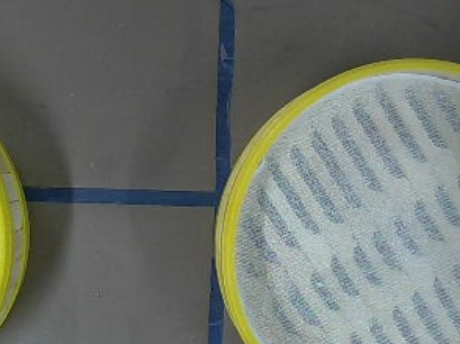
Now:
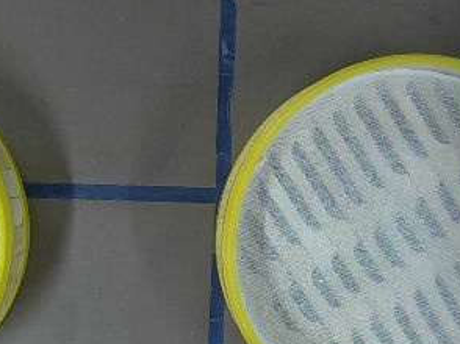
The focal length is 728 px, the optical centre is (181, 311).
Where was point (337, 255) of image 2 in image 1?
[334, 259]
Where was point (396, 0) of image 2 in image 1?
[394, 5]
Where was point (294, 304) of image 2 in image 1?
[292, 307]
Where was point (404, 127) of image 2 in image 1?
[402, 131]
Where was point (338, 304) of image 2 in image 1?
[337, 307]
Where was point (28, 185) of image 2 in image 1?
[28, 189]
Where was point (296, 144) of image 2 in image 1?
[295, 149]
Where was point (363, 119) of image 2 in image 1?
[362, 124]
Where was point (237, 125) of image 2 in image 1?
[235, 129]
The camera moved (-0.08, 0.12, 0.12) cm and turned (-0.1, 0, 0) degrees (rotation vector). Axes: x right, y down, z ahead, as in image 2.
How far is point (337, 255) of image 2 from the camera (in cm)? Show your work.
In image 1: (334, 259)
Lens distortion: small
Without the rotation = (334, 259) rotated by (0.1, 0, 0) degrees = (334, 258)
Disparity in x = 334 - 337 = -3 px, too small to triangulate
Estimated depth ≈ 46.6 cm
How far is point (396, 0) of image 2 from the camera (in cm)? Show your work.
In image 1: (394, 5)
Lens distortion: small
Without the rotation = (394, 5) rotated by (0.1, 0, 0) degrees = (394, 4)
Disparity in y = 4 - 0 = 4 px, too small to triangulate
Estimated depth ≈ 45.8 cm
